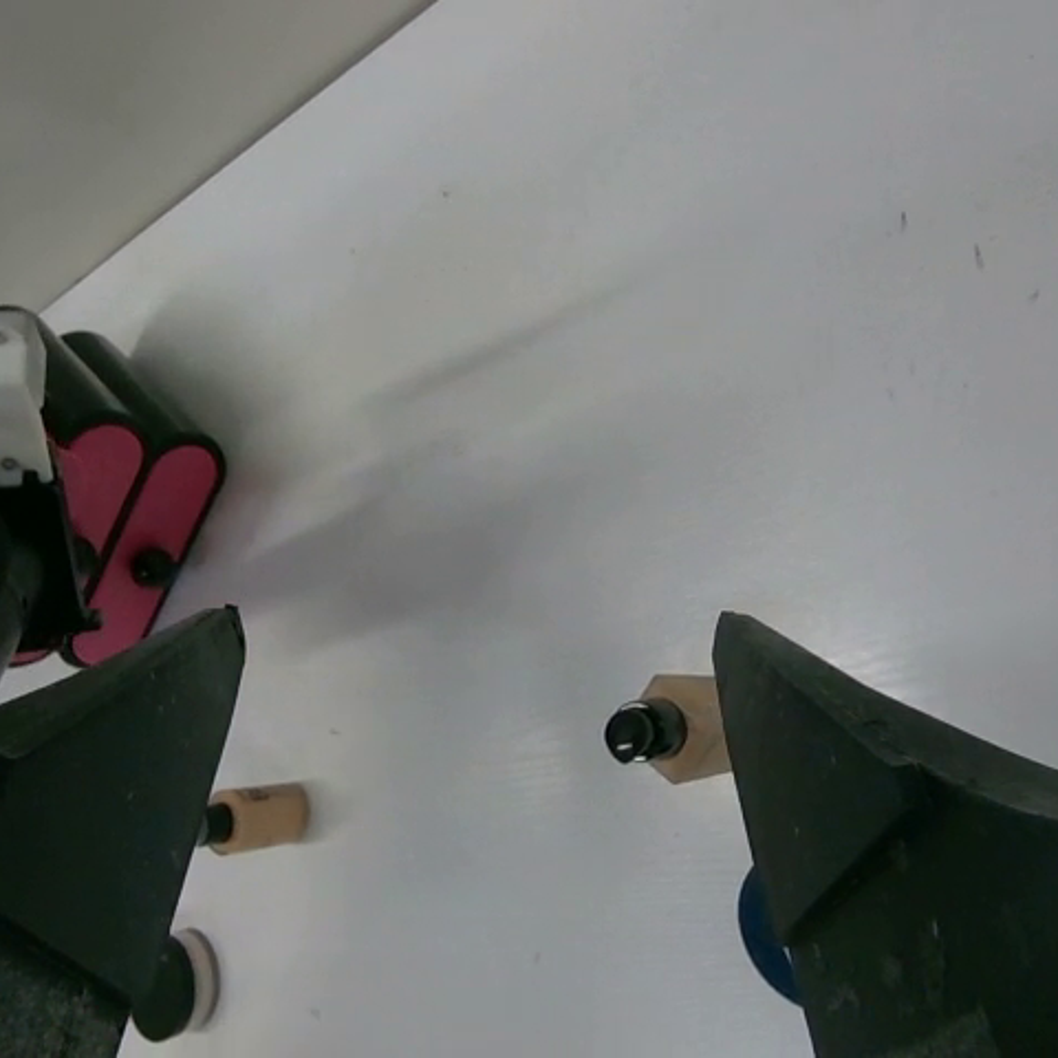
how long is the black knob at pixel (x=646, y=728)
1.2 inches
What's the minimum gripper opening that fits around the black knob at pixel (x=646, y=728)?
0.8 inches
